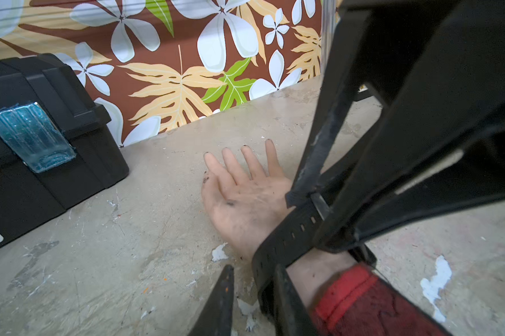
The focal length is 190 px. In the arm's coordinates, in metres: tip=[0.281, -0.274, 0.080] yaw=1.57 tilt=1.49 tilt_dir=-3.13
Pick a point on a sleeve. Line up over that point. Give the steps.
Sleeve: pixel (360, 310)
Going straight down, the gripper lands at: (260, 292)
Error right in the image: about 0.045 m
Error up in the image: about -0.014 m
Image right, in the arm's axes = (cos(yaw), sin(yaw)) = (cos(1.57), sin(1.57)) = (0.001, 1.000)
Image up, in the arm's axes = (-sin(yaw), cos(yaw)) = (-1.000, 0.001)
Move = error right * image right + error up * image up = 0.045 * (0.001, 1.000) + (-0.014) * (-1.000, 0.001) = (0.014, 0.045) m
New position = tip + move = (0.281, -0.274) + (0.014, 0.045) = (0.295, -0.229) m
Length of the move = sqrt(0.014^2 + 0.045^2) = 0.047 m
Already lined up (within 0.02 m)? 0.047 >= 0.02, so no
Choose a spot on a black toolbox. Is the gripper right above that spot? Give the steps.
Black toolbox: pixel (30, 190)
Going straight down, the gripper lands at: (260, 292)
Error right in the image: about -0.296 m
Error up in the image: about 0.144 m
Image right, in the arm's axes = (cos(yaw), sin(yaw)) = (cos(1.57), sin(1.57)) = (0.001, 1.000)
Image up, in the arm's axes = (-sin(yaw), cos(yaw)) = (-1.000, 0.001)
Move = error right * image right + error up * image up = -0.296 * (0.001, 1.000) + 0.144 * (-1.000, 0.001) = (-0.144, -0.296) m
New position = tip + move = (0.281, -0.274) + (-0.144, -0.296) = (0.137, -0.570) m
Length of the move = sqrt((-0.144)^2 + (-0.296)^2) = 0.329 m
Lined up (within 0.02 m)? 0.329 >= 0.02, so no
